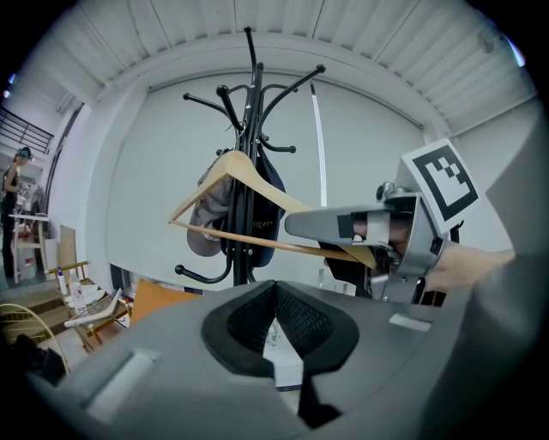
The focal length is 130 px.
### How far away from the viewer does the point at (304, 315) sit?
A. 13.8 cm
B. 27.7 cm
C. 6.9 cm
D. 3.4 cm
C

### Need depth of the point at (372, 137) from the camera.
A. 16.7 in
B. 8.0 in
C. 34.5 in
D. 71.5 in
C

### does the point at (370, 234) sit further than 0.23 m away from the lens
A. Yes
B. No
B

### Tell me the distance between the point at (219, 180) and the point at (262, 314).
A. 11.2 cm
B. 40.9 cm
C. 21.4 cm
C

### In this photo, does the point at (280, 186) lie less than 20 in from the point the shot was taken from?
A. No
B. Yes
B

